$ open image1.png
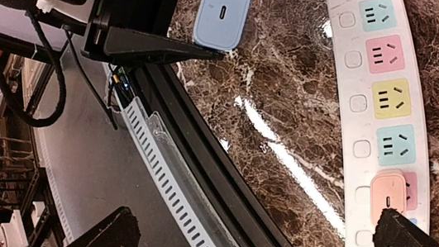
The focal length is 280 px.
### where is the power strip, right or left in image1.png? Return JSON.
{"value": "right"}

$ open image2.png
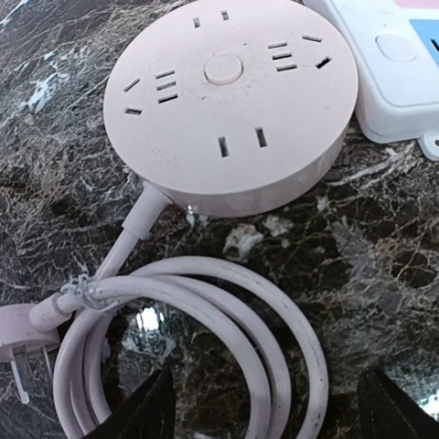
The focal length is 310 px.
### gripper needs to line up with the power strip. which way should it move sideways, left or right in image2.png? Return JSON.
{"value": "right"}

